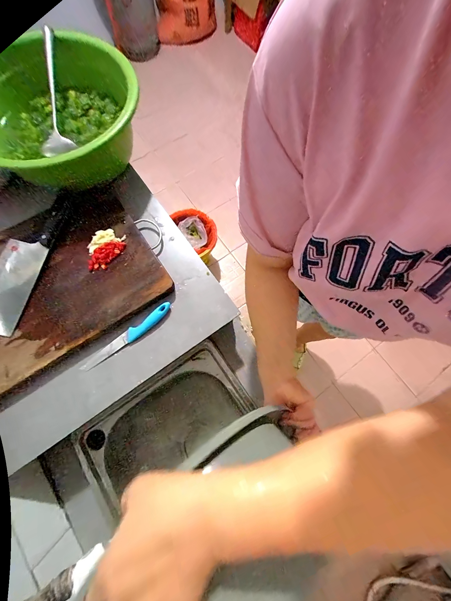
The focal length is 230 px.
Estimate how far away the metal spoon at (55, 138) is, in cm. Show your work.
Edges: (48, 26), (46, 157)
True size across the line of sight ≈ 24.6 cm
Size in the image = sqrt((48 - 46)^2 + (157 - 26)^2) = 131 px
Depth = focal length * true size / size in the image = 230 * 24.6 / 131 = 43.2 cm
